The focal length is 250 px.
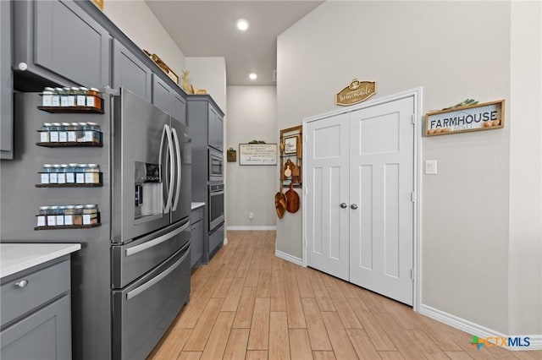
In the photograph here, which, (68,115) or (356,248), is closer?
(68,115)

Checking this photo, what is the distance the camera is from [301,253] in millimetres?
3598

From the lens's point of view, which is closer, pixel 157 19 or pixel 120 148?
pixel 120 148

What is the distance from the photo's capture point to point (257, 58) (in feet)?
15.3

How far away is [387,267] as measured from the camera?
2.58 m

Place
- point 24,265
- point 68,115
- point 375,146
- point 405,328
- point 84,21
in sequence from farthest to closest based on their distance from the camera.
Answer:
point 375,146
point 405,328
point 84,21
point 68,115
point 24,265

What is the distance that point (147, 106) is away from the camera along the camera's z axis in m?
1.67

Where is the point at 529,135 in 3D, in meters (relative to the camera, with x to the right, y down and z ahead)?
(1.85, -0.32, 1.83)

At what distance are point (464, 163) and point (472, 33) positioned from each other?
1.02m

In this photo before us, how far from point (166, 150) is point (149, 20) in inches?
98.7

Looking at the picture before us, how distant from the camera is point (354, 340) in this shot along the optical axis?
1917 millimetres

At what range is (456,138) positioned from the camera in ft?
6.82

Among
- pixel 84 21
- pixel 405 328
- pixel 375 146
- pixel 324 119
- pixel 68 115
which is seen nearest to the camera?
pixel 68 115

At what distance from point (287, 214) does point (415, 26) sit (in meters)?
2.67

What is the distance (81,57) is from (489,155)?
298cm

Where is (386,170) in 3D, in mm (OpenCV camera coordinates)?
(1176, -99, 2594)

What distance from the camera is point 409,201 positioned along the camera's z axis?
2404 mm

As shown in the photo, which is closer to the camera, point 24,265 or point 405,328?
point 24,265

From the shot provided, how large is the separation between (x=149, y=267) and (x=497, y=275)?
8.16 ft

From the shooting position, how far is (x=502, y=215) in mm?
1868

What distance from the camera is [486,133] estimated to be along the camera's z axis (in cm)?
193

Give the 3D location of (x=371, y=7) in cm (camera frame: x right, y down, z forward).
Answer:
(107, -184, 271)

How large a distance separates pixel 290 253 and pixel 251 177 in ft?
8.31
